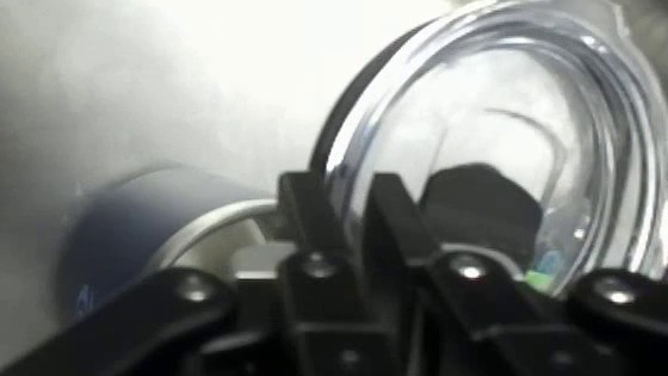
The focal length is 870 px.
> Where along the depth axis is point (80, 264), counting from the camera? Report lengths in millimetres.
Maybe 305 millimetres.
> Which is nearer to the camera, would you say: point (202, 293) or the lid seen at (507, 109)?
Closer: point (202, 293)
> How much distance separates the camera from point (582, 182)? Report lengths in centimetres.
That's 20.1 centimetres.
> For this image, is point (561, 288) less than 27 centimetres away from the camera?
Yep.
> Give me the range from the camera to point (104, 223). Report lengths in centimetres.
It's about 30.3 centimetres away.
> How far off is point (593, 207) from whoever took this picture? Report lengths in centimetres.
20.2 centimetres.
